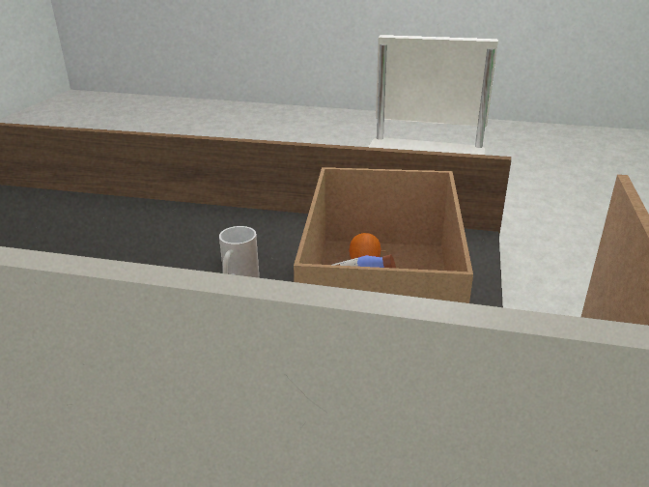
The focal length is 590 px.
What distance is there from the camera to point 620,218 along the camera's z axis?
1155mm

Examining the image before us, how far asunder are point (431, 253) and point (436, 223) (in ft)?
0.206

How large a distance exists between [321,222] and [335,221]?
88mm

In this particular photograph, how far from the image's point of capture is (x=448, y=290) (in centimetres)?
87.1

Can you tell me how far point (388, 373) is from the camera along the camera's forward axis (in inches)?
13.02

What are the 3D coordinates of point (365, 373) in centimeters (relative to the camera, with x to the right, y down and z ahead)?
(2.3, 7.3, 33.5)

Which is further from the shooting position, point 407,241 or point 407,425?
point 407,241

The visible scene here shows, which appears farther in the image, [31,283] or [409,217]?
[409,217]

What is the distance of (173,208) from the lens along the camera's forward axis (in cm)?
143.5

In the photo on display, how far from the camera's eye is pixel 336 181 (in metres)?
1.210

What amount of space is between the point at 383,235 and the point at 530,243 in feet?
4.889

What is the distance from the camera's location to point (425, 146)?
2274 mm

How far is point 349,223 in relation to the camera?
1.256 m

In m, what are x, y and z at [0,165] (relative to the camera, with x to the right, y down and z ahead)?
(-0.912, -0.219, 1.642)

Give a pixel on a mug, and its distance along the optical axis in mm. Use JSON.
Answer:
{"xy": [240, 252], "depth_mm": 1101}

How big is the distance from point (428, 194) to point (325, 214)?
215 millimetres

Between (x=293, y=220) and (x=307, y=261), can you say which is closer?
(x=307, y=261)

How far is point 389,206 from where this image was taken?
1.226 meters
